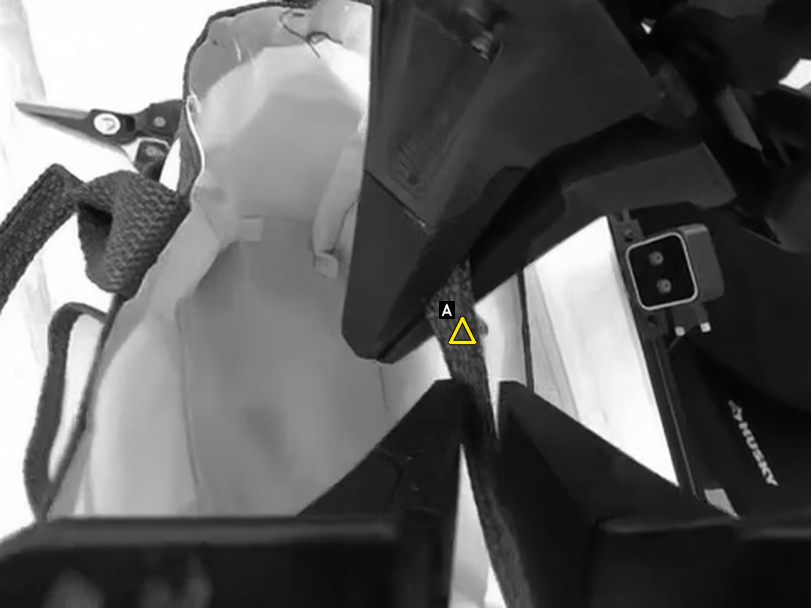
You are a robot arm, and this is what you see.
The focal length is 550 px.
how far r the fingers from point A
1.6 cm
